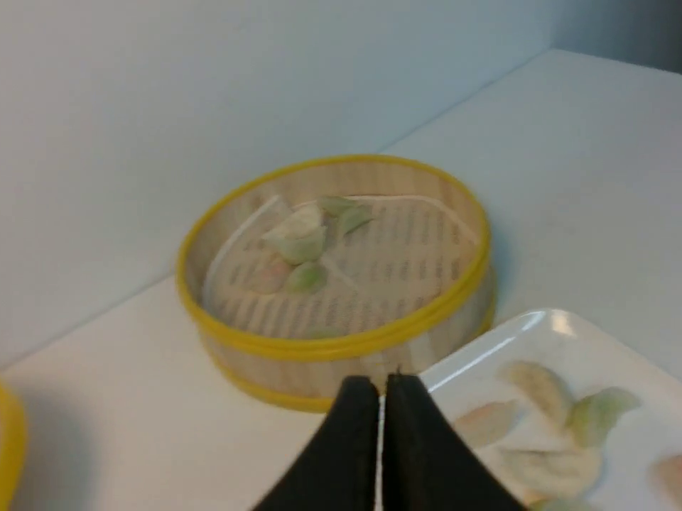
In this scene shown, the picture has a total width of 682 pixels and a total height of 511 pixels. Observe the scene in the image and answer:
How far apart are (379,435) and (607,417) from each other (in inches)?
14.63

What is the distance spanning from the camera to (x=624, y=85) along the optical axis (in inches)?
32.06

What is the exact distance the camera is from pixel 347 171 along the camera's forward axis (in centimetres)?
62.2

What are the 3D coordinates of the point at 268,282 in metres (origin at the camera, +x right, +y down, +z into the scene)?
(-0.061, 0.023, 0.538)

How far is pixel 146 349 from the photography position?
0.552 metres

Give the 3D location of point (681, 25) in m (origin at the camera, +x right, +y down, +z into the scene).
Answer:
(0.607, -0.411, 1.132)

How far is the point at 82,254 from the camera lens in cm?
56.4

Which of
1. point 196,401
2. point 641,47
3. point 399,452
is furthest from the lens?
point 641,47

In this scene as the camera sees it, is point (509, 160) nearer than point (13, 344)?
No

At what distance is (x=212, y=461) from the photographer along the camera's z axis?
0.448 m

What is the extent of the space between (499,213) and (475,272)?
0.191 metres

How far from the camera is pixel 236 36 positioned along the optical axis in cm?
57.5

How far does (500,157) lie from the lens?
0.718 m

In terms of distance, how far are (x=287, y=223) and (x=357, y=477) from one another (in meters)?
0.506

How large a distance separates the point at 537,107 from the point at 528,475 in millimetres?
546

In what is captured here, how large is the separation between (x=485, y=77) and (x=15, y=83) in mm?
564

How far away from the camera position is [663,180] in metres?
0.638

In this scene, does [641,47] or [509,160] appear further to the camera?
[641,47]

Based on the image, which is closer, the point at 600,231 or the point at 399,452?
the point at 399,452

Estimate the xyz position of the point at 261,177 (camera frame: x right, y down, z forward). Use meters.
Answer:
(-0.075, -0.074, 0.612)

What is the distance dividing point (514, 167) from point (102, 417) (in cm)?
47.6

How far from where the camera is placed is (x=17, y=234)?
20.43 inches

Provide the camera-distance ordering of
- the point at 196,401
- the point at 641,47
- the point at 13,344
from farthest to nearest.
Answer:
the point at 641,47 → the point at 13,344 → the point at 196,401
